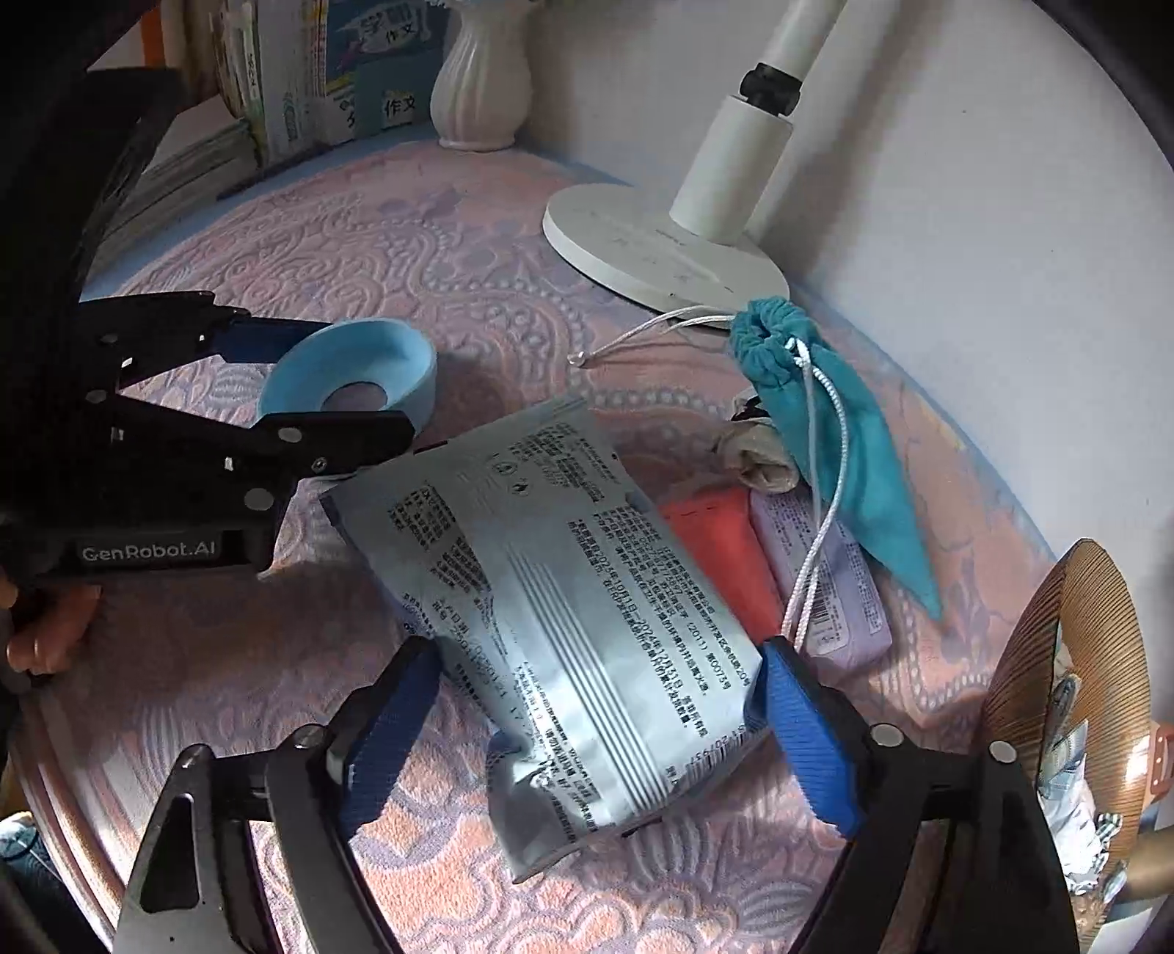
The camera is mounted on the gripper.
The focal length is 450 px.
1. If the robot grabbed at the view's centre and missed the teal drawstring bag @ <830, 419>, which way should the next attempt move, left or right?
right
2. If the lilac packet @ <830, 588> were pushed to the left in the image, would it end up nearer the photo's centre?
yes
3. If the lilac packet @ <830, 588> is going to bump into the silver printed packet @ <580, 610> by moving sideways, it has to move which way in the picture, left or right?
left
